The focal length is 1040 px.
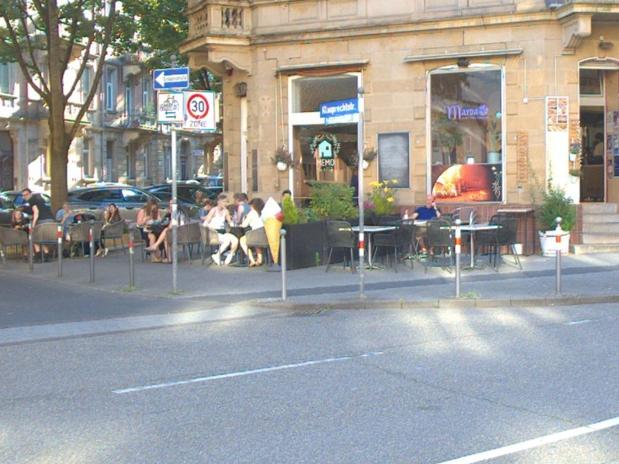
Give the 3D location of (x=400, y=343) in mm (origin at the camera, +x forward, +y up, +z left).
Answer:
(10821, -1102, -945)

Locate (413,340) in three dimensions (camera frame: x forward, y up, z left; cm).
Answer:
(1092, -109, -110)

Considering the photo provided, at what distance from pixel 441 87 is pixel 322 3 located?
3366 mm

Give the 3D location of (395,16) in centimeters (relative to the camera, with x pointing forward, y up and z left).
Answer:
(2260, 451, -188)

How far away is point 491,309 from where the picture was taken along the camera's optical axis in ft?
44.6

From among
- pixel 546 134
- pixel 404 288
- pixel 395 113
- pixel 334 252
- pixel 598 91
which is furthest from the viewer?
pixel 598 91

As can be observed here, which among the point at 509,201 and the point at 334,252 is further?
the point at 509,201

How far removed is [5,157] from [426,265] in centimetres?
3226

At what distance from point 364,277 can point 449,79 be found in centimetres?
795

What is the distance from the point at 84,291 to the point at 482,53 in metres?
9.66

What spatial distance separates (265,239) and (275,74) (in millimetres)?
5833

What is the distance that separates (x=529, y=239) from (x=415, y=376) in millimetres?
12980

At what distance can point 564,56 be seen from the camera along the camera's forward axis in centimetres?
2109

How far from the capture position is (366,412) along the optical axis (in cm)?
738

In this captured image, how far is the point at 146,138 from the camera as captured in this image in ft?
202

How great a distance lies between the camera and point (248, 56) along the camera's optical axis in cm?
2475

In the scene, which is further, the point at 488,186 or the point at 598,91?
the point at 598,91

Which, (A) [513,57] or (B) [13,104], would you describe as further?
(B) [13,104]

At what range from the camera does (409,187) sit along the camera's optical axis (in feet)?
74.3

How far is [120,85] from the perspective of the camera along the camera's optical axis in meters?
58.8

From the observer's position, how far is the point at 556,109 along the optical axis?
68.8ft

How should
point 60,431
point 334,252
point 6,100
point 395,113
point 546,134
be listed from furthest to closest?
point 6,100 → point 395,113 → point 546,134 → point 334,252 → point 60,431

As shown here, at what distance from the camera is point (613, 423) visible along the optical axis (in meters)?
6.65
